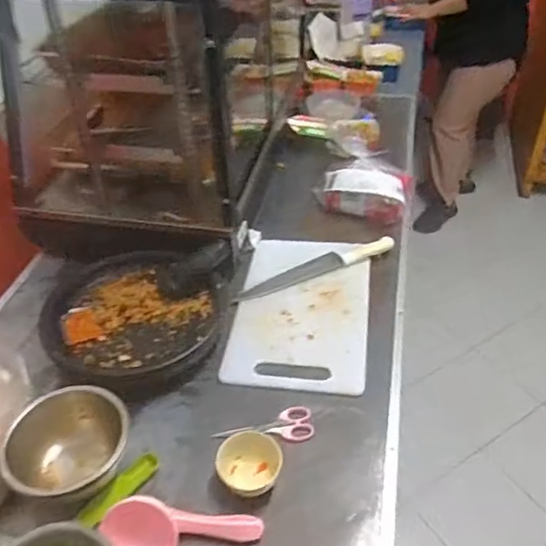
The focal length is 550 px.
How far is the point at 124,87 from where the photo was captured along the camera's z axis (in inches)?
37.39

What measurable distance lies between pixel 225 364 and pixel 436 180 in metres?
1.887

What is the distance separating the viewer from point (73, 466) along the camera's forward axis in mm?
823

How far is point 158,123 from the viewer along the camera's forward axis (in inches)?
40.72

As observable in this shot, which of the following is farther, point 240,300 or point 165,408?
point 240,300

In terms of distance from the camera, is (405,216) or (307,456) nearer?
(307,456)

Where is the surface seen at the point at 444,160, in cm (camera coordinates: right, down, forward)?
(77.7, -51.3, 252.1)

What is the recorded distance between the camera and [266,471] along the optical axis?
816 millimetres

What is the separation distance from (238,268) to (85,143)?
0.397 meters

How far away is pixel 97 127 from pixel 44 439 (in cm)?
58.7

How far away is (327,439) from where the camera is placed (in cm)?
86.3

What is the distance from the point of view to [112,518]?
2.286 feet

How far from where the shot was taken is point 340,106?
68.84 inches

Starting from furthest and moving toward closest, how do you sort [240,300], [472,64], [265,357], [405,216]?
[472,64]
[405,216]
[240,300]
[265,357]

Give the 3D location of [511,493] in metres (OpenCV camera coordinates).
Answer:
(0.729, 0.675, 1.696)

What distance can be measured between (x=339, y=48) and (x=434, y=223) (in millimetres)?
1005

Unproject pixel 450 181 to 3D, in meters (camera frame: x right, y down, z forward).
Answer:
(0.818, -0.423, 2.555)

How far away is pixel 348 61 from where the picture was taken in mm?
1938

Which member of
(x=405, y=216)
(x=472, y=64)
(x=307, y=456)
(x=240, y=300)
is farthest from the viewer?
(x=472, y=64)

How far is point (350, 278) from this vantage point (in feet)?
3.698

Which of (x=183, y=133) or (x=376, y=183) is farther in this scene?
(x=376, y=183)

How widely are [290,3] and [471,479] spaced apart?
61.01 inches

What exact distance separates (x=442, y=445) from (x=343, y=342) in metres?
1.265
